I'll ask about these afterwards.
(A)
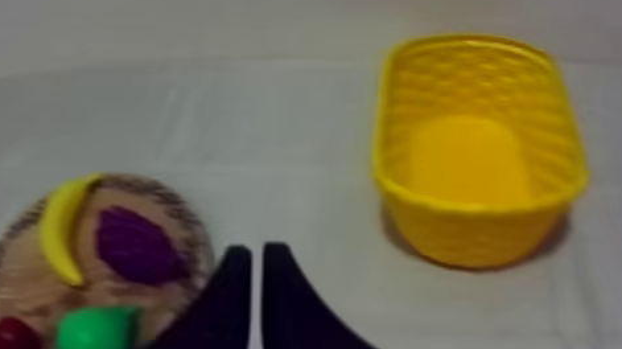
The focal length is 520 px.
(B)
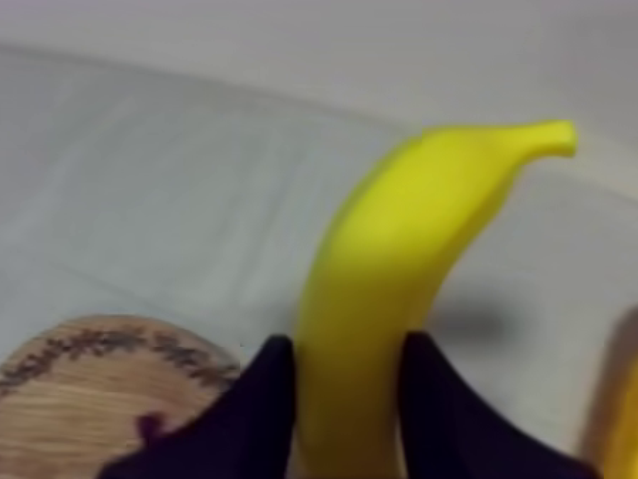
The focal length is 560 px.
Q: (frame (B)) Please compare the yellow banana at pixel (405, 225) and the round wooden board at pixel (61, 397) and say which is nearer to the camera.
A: yellow banana
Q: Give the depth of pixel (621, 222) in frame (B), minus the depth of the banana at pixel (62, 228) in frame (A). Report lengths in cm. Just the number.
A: -13.2
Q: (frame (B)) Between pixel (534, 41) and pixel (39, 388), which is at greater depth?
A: pixel (39, 388)
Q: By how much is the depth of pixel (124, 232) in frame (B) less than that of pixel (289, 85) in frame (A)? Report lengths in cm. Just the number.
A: 20.3
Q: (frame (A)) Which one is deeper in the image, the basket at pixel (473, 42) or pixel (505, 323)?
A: basket at pixel (473, 42)
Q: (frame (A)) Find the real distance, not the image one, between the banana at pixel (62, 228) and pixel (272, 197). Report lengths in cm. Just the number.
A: 24.0
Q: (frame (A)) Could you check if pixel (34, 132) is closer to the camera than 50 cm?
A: no
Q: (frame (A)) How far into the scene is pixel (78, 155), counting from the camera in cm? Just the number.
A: 62.7
